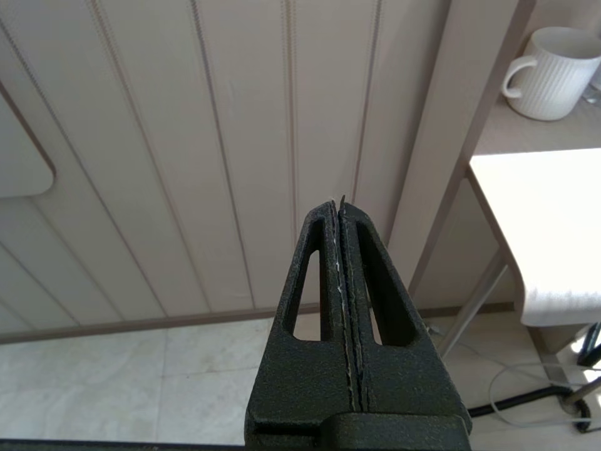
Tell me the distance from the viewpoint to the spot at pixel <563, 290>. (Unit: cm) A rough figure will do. around 43 cm
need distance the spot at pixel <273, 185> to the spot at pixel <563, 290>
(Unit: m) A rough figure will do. around 0.53 m
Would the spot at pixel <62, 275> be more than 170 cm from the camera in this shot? no
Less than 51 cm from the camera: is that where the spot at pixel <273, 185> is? no
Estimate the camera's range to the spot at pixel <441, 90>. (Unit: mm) around 605 mm
